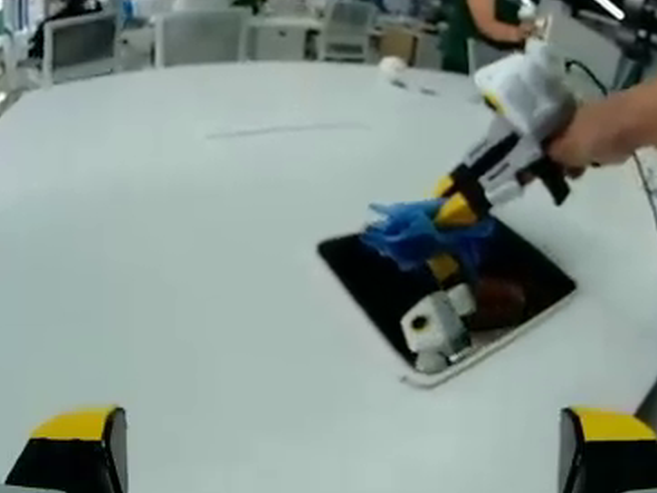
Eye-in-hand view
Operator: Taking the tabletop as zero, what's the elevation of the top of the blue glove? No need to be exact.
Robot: 3 cm.
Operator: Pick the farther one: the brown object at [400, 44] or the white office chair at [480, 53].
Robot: The brown object.
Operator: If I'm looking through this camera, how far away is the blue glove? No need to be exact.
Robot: 35 cm.
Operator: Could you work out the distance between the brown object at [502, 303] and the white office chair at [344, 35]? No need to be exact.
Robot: 304 cm.
